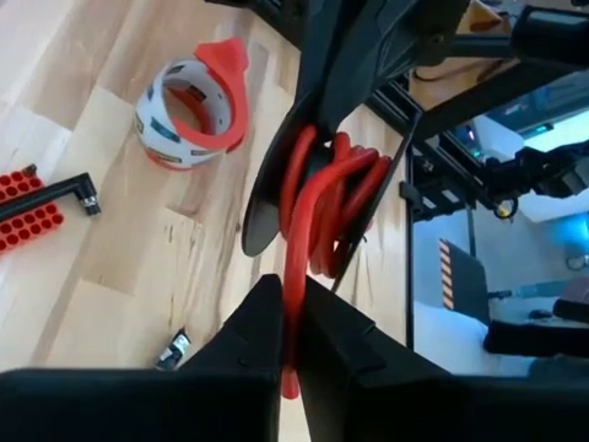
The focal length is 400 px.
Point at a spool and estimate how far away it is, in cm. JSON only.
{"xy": [203, 80], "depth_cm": 36.2}
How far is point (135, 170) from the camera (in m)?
0.338
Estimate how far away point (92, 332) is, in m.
0.283
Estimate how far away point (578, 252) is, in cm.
325.0
